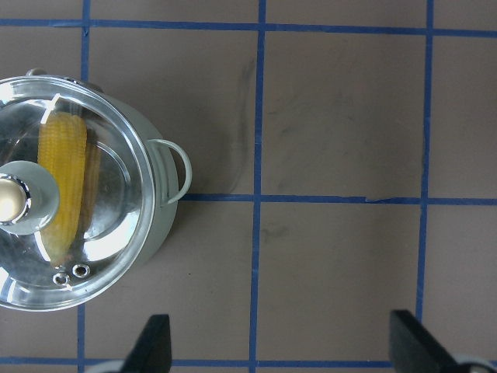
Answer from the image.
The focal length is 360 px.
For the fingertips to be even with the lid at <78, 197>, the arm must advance 25 centimeters.
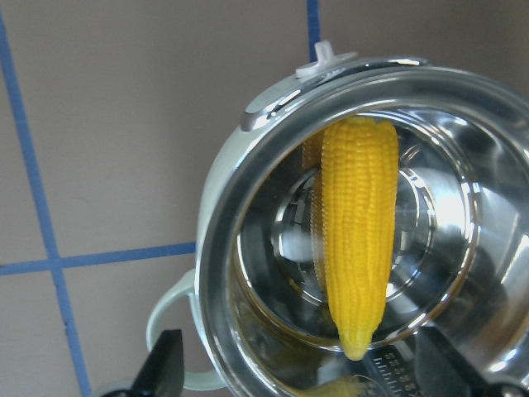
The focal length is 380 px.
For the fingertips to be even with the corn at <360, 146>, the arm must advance 8 centimeters.
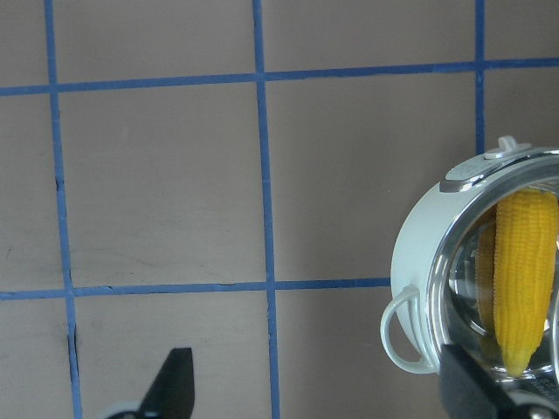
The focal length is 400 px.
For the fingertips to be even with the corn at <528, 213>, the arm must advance 20 centimeters.
